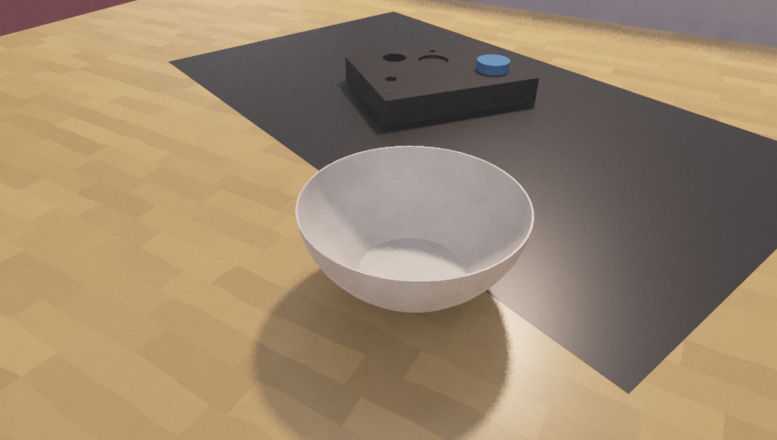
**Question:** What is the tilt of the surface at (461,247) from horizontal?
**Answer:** 42 deg

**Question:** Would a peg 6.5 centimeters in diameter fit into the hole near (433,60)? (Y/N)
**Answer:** N

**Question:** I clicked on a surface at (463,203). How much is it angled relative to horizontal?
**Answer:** 56 deg

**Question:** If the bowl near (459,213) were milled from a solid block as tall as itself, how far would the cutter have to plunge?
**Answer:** 5.6 centimeters

